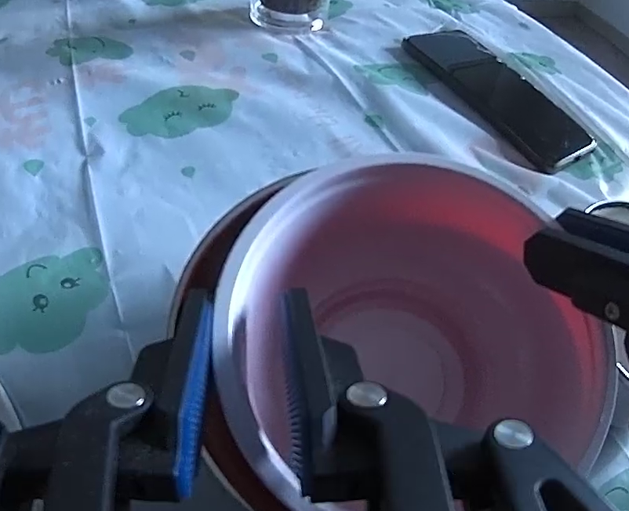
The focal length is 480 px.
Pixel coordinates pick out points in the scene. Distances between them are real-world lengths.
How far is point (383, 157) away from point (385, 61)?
0.216m

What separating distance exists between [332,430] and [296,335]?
0.028 metres

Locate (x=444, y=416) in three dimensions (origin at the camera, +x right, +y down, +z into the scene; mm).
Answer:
(48, 60, 165)

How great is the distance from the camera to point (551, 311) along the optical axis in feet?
0.482

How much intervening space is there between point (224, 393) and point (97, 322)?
0.319ft

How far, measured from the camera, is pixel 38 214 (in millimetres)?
204

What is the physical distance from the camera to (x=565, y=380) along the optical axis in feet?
0.449

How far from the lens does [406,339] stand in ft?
0.565

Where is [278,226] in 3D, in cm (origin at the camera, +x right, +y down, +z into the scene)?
(-1.0, -0.8, 13.6)

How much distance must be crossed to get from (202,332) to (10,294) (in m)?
0.122

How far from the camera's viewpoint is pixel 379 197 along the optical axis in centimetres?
15.6

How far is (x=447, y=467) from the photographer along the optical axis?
73 mm

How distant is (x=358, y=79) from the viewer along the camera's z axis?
0.307m

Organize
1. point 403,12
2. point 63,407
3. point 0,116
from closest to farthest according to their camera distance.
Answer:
1. point 63,407
2. point 0,116
3. point 403,12

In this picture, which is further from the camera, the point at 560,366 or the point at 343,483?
the point at 560,366

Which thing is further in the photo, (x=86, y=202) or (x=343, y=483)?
(x=86, y=202)

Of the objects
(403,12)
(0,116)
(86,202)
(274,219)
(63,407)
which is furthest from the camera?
(403,12)

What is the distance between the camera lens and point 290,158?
0.831ft

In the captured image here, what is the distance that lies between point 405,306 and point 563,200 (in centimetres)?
15.7

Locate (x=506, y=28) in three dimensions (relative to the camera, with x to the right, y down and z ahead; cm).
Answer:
(20.0, -21.6, 41.4)

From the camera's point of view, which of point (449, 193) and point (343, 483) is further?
point (449, 193)

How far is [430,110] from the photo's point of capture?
0.980ft

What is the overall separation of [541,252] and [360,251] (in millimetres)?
61
